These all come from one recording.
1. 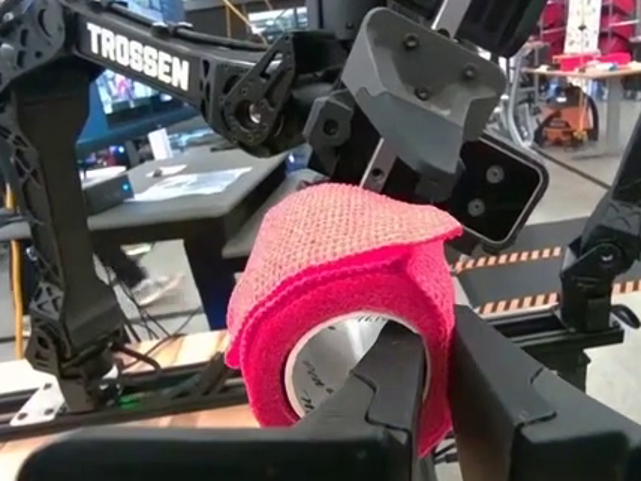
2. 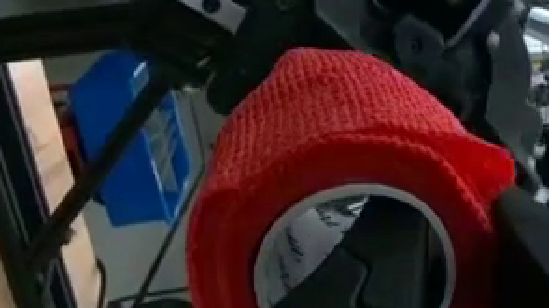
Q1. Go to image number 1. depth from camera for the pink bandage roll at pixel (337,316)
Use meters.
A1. about 0.095 m

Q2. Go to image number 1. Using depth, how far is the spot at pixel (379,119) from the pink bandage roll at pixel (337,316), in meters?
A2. about 0.080 m

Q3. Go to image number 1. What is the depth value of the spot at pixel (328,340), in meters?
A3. about 0.097 m

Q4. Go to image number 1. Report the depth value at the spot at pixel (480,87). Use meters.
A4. about 0.175 m

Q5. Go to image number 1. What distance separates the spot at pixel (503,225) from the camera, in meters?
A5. about 0.229 m

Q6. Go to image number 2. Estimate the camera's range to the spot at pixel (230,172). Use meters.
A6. about 0.091 m

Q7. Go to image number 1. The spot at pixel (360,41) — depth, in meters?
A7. about 0.175 m

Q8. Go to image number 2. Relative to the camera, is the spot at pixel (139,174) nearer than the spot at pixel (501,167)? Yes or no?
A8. no

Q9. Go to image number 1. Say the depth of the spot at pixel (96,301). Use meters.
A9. about 0.566 m

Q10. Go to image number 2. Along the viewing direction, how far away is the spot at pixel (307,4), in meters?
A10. about 0.198 m

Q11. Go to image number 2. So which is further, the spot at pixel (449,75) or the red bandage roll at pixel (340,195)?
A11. the spot at pixel (449,75)

